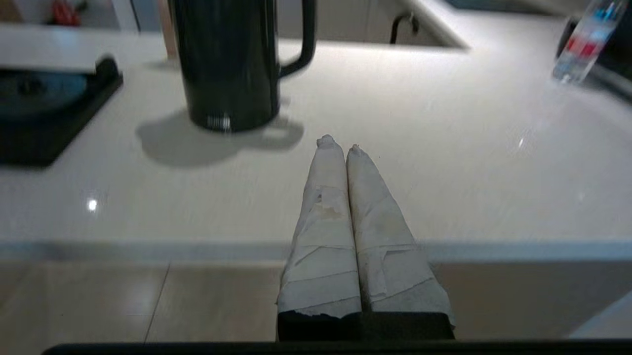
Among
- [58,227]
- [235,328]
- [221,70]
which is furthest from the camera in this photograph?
[235,328]

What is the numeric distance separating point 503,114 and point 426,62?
21.9 centimetres

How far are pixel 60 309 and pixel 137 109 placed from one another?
105.5 centimetres

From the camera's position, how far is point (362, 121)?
1.606 feet

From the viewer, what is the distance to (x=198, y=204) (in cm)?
33.9

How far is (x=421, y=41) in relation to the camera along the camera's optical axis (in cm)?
100.0

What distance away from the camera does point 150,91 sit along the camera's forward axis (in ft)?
1.64

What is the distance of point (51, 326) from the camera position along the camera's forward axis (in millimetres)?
1051

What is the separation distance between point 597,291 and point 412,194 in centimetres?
37.8

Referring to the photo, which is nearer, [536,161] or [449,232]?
[449,232]

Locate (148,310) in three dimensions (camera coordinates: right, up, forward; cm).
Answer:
(-60.3, -46.9, 111.7)

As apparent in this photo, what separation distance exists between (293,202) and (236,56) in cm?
19.6

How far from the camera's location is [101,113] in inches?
17.65

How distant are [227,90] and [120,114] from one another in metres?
0.17

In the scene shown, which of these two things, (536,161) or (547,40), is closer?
(536,161)

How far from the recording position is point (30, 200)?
0.33m

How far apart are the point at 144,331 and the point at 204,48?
3.497 ft

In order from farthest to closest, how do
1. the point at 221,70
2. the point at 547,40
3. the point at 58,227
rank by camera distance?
the point at 547,40 → the point at 221,70 → the point at 58,227

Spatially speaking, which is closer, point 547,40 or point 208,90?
point 208,90

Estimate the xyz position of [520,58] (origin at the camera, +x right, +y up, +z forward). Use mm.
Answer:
(475, 282, 732)

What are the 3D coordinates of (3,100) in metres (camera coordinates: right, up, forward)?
(-0.432, 0.109, 0.429)

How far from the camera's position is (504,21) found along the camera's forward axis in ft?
3.05

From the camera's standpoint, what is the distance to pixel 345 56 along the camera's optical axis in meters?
0.68
